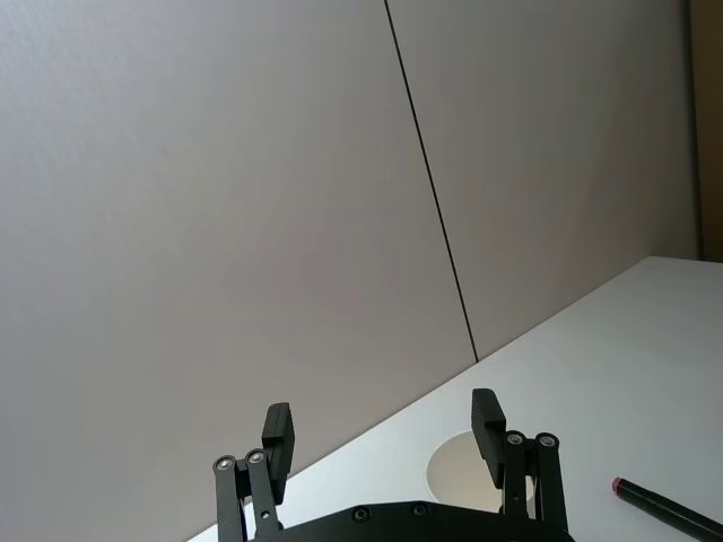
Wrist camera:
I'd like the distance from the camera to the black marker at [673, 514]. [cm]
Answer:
Depth: 34.9 centimeters.
